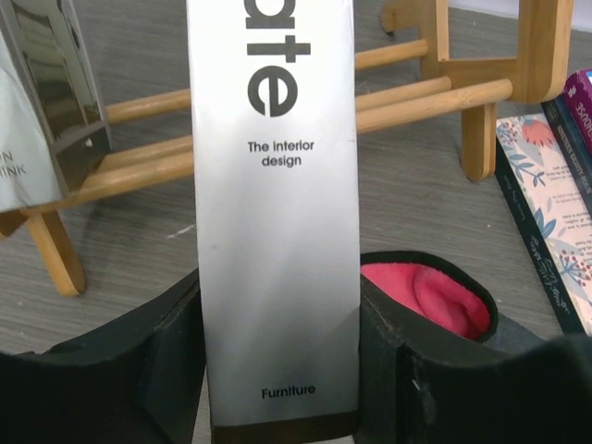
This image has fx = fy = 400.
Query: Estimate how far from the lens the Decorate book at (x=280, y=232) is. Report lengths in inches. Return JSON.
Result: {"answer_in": 4.1}
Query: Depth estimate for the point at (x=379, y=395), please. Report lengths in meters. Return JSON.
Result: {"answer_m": 0.091}
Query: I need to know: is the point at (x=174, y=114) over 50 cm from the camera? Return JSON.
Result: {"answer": false}
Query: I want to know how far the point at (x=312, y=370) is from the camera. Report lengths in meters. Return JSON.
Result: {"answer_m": 0.110}
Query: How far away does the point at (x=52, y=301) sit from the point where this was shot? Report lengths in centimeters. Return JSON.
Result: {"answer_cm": 28.8}
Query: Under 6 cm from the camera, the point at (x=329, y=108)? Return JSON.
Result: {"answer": false}
